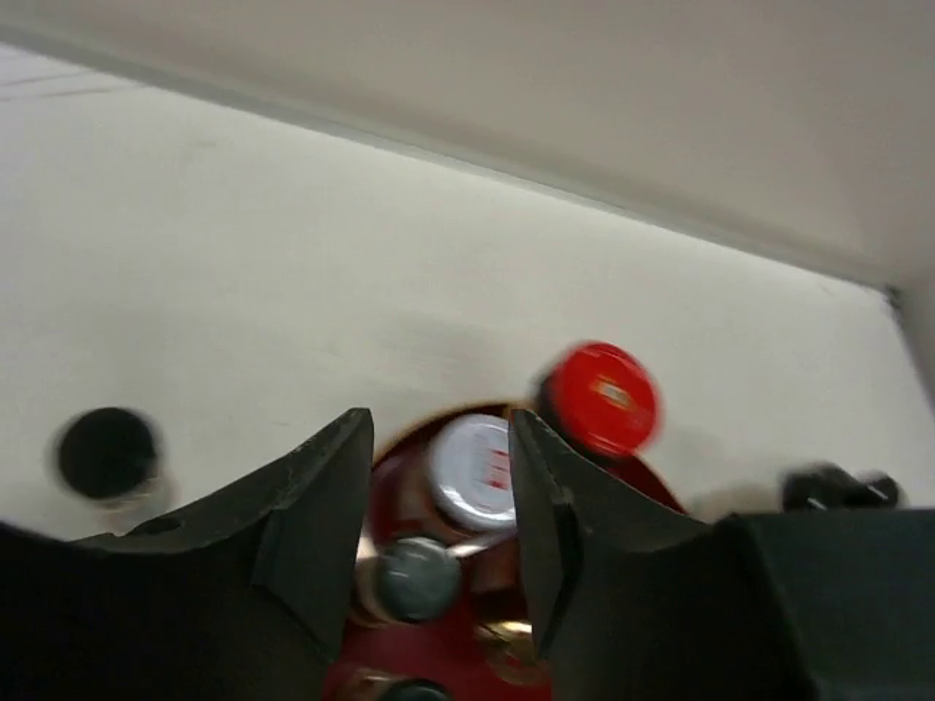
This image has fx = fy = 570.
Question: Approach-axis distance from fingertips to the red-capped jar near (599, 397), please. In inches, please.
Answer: About 3.8 in

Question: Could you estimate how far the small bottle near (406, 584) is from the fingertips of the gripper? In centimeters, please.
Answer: About 13.9 cm

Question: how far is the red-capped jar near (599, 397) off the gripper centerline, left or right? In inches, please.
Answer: Right: 3.2 in

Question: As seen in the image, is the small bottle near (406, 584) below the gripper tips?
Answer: Yes

